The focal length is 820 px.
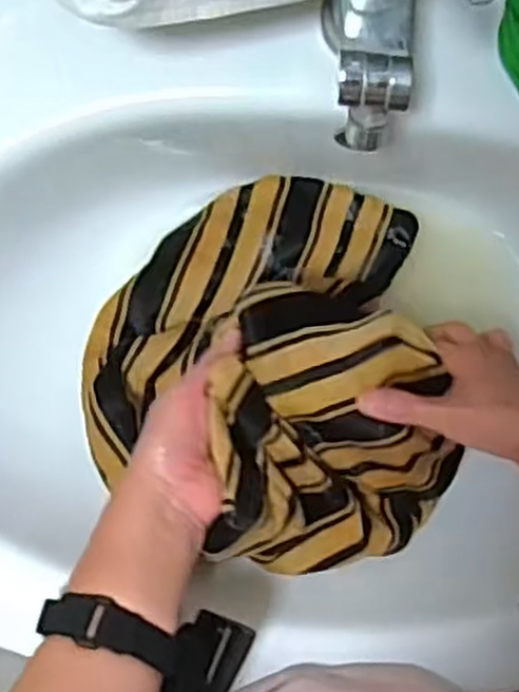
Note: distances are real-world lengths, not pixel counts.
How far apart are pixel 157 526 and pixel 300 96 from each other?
337 millimetres

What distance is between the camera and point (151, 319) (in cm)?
63.6

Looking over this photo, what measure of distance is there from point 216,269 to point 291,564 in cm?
23.2

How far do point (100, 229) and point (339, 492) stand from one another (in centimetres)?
28.2

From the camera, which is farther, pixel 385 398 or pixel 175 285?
pixel 175 285

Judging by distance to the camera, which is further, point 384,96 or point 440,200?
point 440,200

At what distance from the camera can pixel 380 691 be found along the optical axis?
0.477 metres

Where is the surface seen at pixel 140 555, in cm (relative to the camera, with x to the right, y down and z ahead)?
(-6.4, 11.5, 44.7)

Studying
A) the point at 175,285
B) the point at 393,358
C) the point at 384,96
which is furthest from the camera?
the point at 175,285

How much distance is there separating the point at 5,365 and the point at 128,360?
3.49 inches

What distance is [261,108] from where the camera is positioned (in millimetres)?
642

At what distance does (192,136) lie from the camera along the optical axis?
26.13 inches

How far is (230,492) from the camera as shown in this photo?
48.2cm

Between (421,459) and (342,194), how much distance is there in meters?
0.237

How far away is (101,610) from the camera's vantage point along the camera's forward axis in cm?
42.8

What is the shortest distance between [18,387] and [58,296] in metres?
0.082

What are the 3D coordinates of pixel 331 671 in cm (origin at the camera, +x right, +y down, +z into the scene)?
(4.5, 20.5, 49.4)

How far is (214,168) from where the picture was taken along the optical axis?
2.221 ft

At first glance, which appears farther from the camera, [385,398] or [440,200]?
[440,200]

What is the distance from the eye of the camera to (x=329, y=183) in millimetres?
672

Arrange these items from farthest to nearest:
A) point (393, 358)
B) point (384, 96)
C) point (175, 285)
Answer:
point (175, 285) → point (393, 358) → point (384, 96)

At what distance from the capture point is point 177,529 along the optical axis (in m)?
0.464

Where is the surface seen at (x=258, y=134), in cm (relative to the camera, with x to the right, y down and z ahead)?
(0.2, -15.9, 65.8)
